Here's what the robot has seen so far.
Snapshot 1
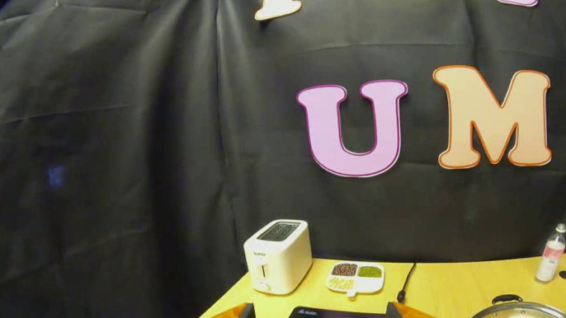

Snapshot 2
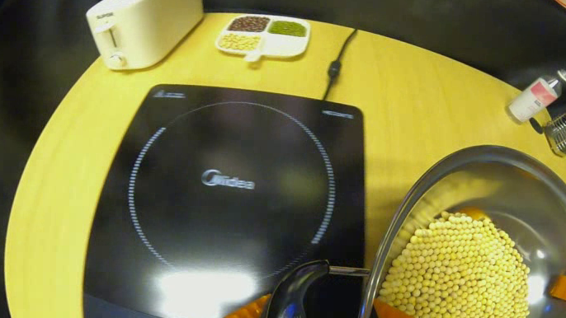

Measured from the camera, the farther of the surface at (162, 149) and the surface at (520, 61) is the surface at (520, 61).
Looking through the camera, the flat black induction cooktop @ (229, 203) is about 9.4 inches away.
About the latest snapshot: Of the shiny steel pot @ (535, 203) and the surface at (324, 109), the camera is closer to the shiny steel pot @ (535, 203).
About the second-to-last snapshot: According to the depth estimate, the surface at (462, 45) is 20.0 inches from the camera.
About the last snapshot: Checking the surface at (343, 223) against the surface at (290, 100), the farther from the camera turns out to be the surface at (290, 100).
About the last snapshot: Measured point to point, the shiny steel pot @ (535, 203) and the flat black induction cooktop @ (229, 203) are 11.7 inches apart.
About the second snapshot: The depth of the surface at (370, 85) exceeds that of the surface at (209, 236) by 6.9 inches.
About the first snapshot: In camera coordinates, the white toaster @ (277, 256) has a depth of 22.8 inches.
